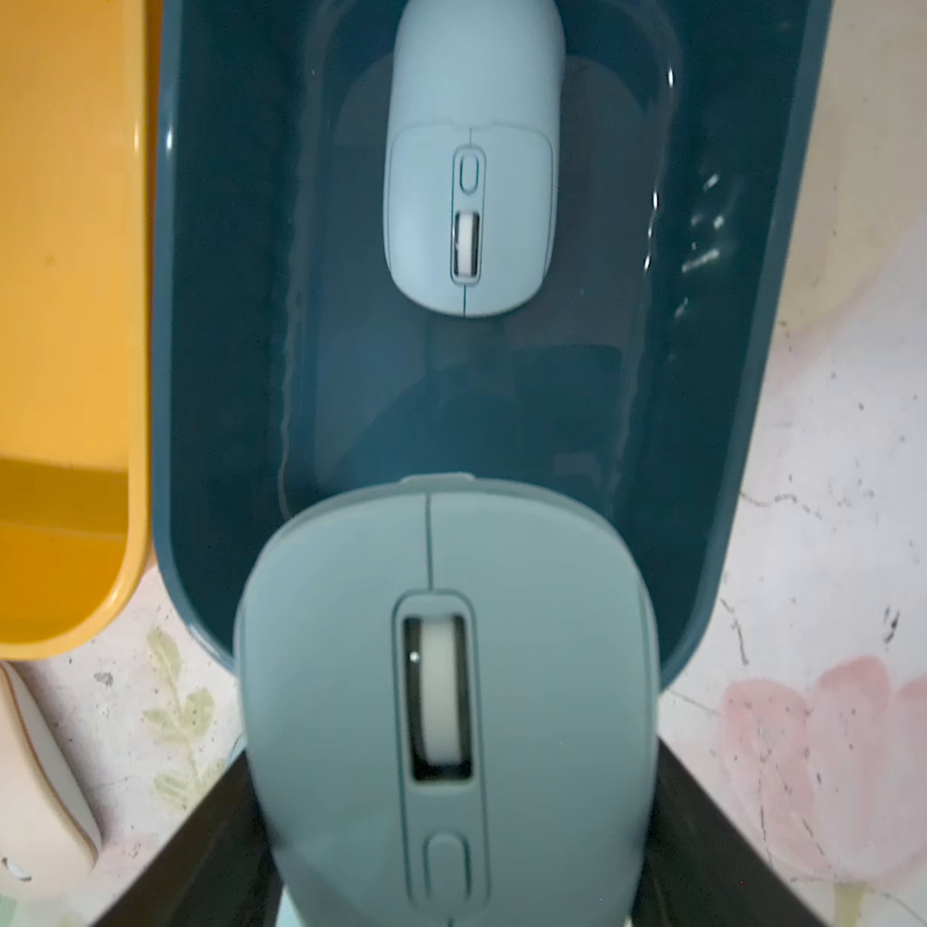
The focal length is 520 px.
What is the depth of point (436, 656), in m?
0.07
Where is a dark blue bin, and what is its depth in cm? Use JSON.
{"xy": [324, 391], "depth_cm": 20.5}
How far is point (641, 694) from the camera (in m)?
0.07
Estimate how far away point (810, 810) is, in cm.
22.2
